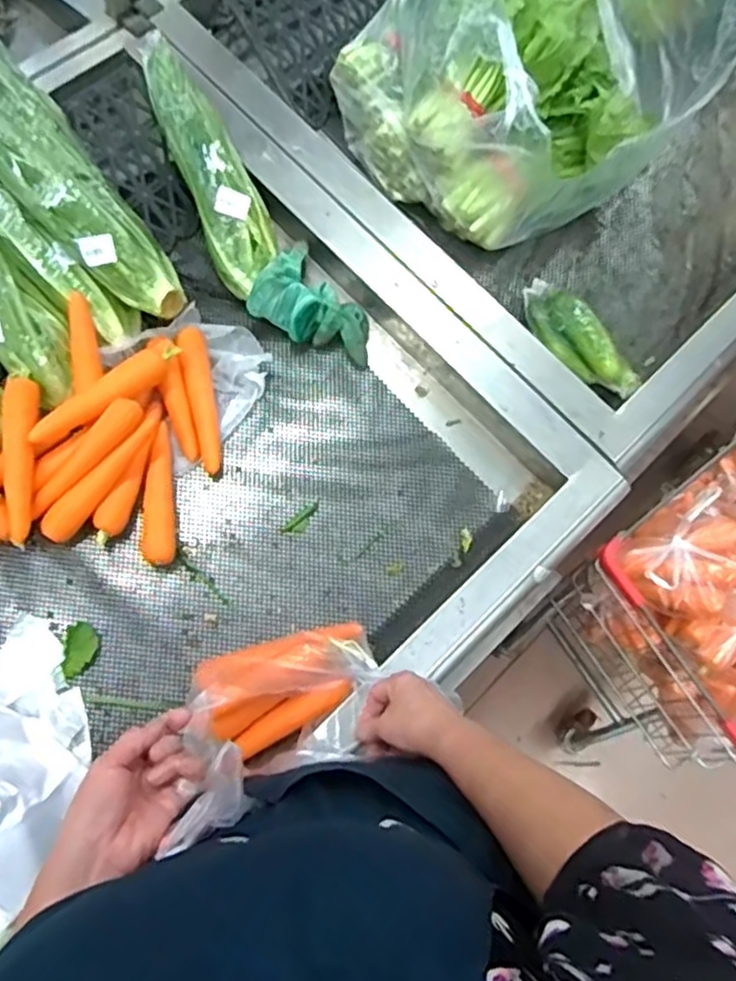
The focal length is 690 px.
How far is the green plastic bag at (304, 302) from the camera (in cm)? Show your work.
Opposite edges: (269, 262), (364, 369)
Real span ~ 18.2 cm
Apparent span = sqrt((364 - 269)**2 + (369 - 262)**2) = 143 px
Distance = focal length * real span / apparent span = 690 * 18.2 / 143 = 87.8 cm
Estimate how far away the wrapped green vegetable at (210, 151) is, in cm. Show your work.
Opposite edges: (155, 34), (253, 284)
Real span ~ 33.8 cm
Apparent span = sqrt((253 - 155)**2 + (284 - 34)**2) = 269 px
Distance = focal length * real span / apparent span = 690 * 33.8 / 269 = 86.7 cm
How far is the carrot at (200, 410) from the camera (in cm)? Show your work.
Opposite edges: (187, 326), (217, 475)
Real span ~ 18.5 cm
Apparent span = sqrt((217 - 187)**2 + (475 - 326)**2) = 152 px
Distance = focal length * real span / apparent span = 690 * 18.5 / 152 = 84.0 cm
